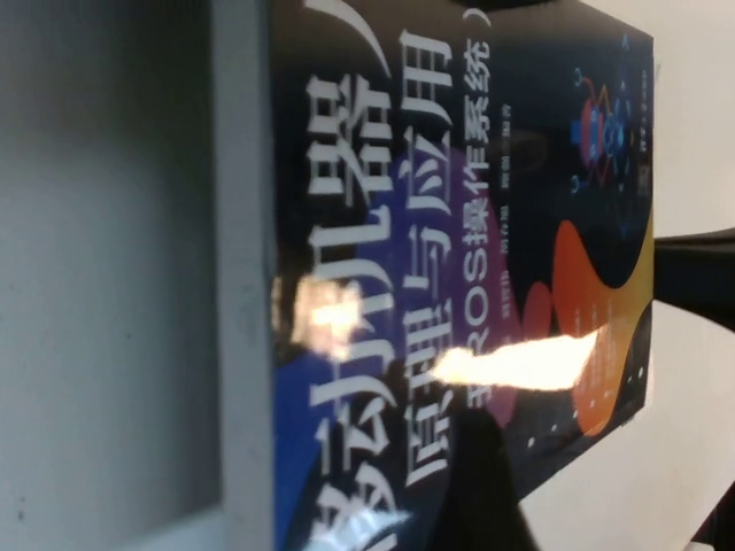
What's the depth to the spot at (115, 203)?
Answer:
16.6cm.
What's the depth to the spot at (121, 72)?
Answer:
16.8cm.
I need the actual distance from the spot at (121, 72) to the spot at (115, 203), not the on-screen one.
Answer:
3.2cm.
